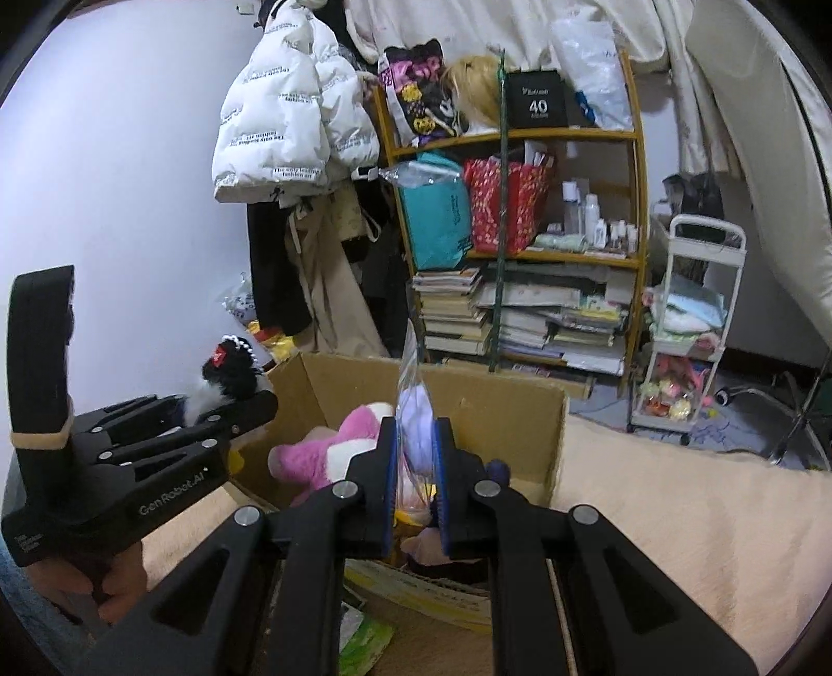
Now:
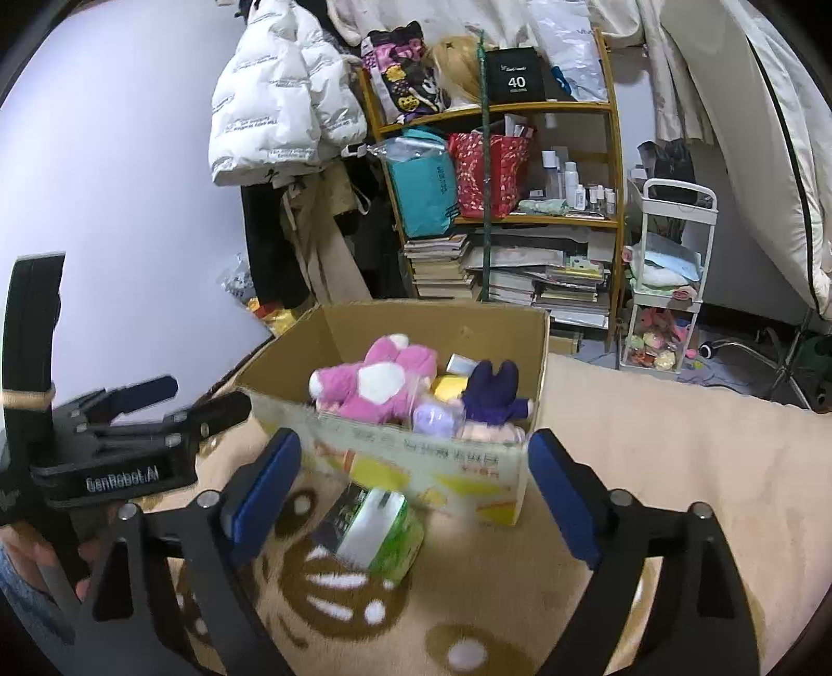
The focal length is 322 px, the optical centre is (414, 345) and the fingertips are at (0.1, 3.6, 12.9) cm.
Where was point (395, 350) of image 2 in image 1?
[375, 423]
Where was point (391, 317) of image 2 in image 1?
[377, 376]
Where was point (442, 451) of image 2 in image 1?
[409, 583]
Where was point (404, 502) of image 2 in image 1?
[364, 621]
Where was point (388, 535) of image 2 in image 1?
[343, 652]
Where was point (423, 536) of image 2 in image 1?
[391, 636]
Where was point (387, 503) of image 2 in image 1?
[343, 624]
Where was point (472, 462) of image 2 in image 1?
[446, 598]
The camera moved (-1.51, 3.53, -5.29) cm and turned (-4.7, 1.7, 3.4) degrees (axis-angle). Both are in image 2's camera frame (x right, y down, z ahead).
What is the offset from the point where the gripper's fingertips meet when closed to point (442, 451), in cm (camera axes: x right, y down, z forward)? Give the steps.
Match in image 1: (409, 583)
Lens distortion: too large to triangulate
Depth by eye ≈ 17.5 cm
Right of the camera ≈ 1.5 cm
Down from the camera ≈ 6.0 cm
From the fingertips = (right, down, depth) - fingertips = (1.5, 6.0, 17.5) - (0.1, 3.6, 12.9) = (1.4, 2.4, 4.6) cm
Between the fingers? no
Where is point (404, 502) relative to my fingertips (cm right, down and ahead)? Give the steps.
Match in image 1: (364, 621)
Lens distortion: too large to triangulate
Depth by eye ≈ 18.3 cm
Right of the camera ≈ -0.7 cm
Down from the camera ≈ 9.8 cm
From the fingertips = (right, down, depth) - fingertips = (-0.7, 9.8, 18.3) - (0.1, 3.6, 12.9) = (-0.8, 6.2, 5.4) cm
Between the fingers? no
